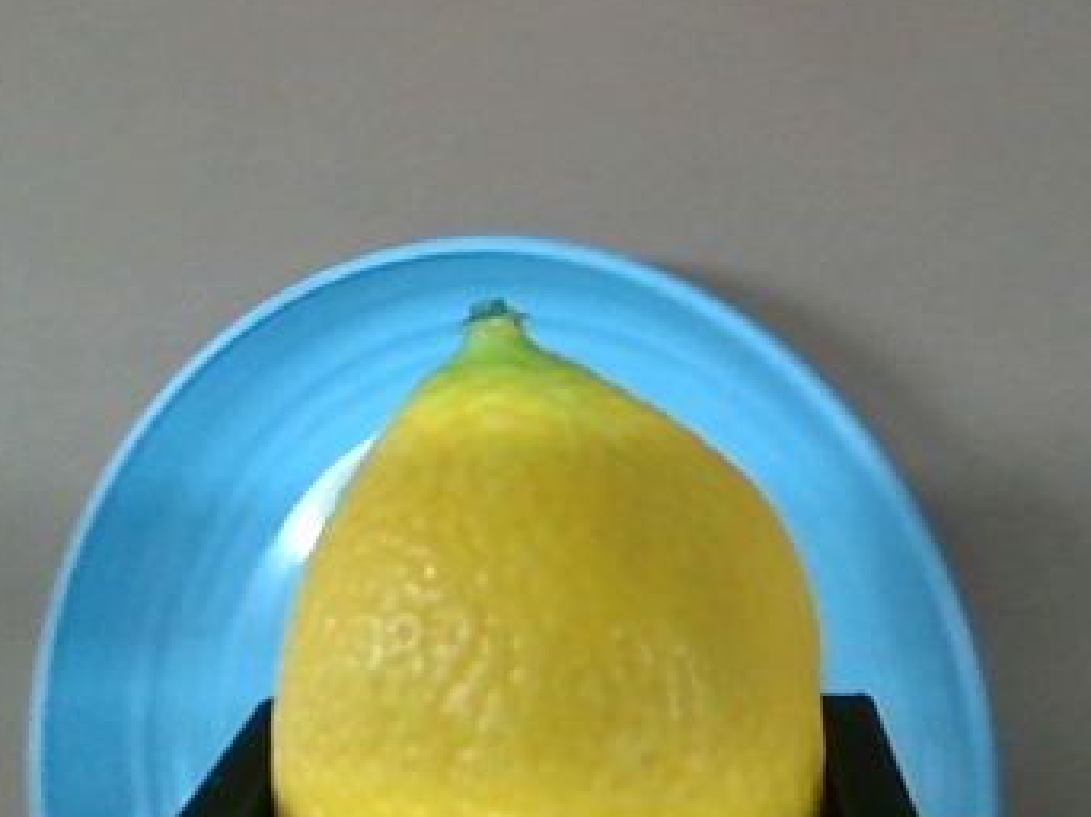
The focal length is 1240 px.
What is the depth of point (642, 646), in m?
0.118
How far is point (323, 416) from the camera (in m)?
0.262
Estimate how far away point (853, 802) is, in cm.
12.7
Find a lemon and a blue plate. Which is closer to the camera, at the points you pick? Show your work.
Lemon: at (553, 748), depth: about 11.3 cm
Blue plate: at (199, 528), depth: about 26.8 cm
Depths: 11.3 < 26.8
Closer to the camera: lemon
